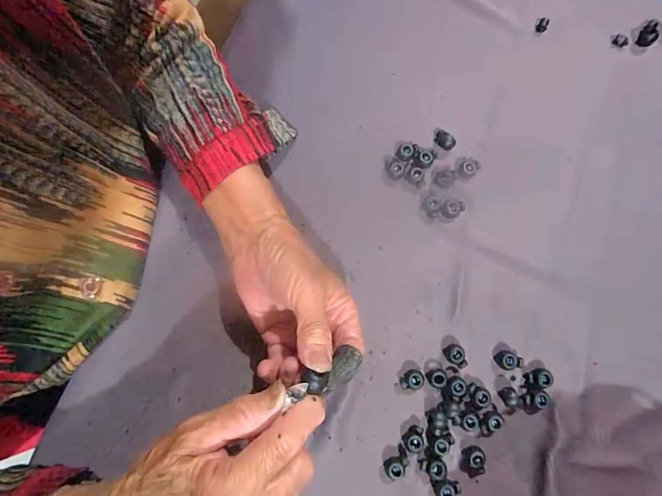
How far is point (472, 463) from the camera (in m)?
0.28
